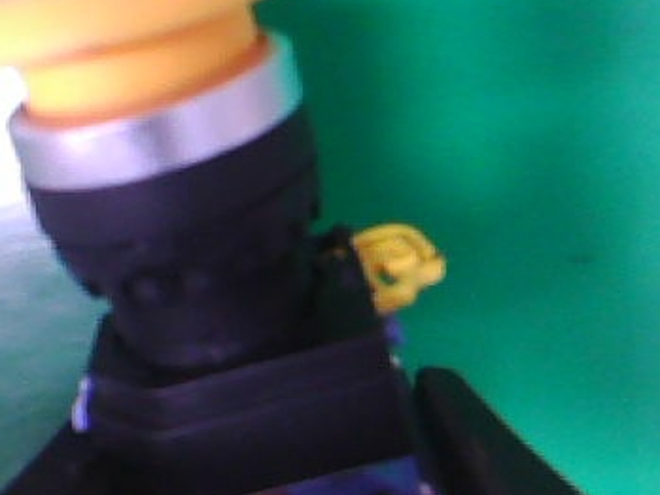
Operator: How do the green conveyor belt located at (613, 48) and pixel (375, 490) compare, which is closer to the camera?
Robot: I'd say pixel (375, 490).
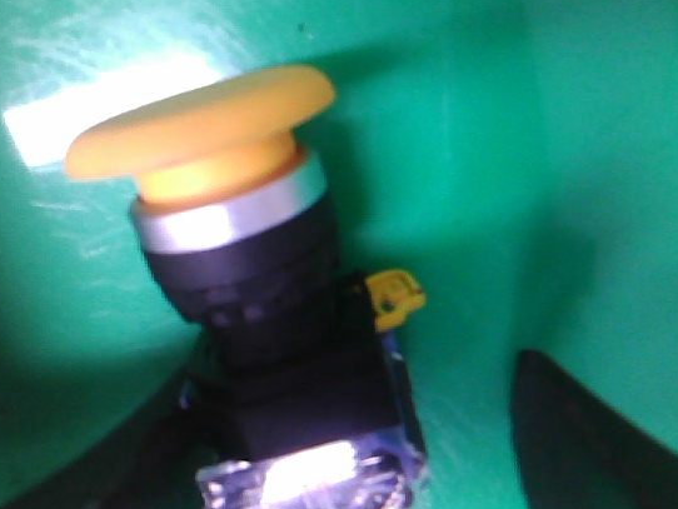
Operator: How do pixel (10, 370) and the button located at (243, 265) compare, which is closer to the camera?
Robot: I'd say the button located at (243, 265).
